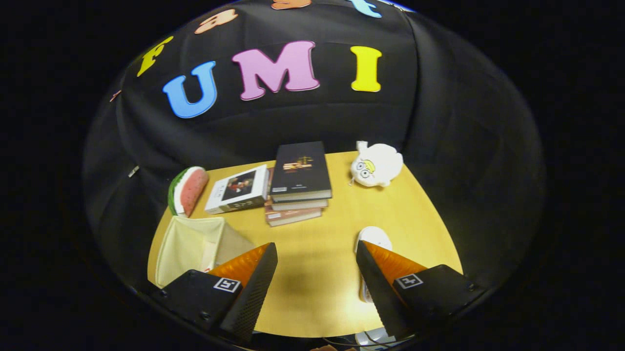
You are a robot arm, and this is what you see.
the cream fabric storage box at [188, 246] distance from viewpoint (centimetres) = 32
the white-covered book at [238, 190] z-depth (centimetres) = 50
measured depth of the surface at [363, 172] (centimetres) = 51
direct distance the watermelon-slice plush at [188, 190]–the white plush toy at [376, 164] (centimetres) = 72
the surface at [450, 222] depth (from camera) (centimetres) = 62
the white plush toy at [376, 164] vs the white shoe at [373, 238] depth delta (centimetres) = 14
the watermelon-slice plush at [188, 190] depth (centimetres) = 50
